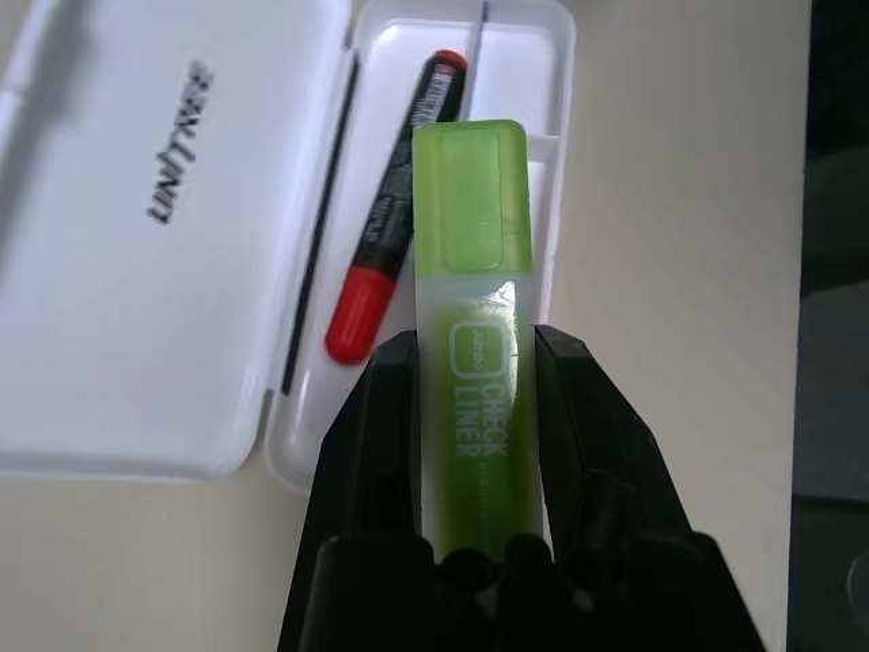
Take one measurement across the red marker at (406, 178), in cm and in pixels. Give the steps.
Actual size ≈ 12.5 cm
Opposite edges: (341, 361), (453, 52)
Size in the image = √((453 - 341)² + (361 - 52)²) = 329 px
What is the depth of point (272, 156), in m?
0.189
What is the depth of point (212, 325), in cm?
16.8
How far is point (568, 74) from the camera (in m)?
0.214
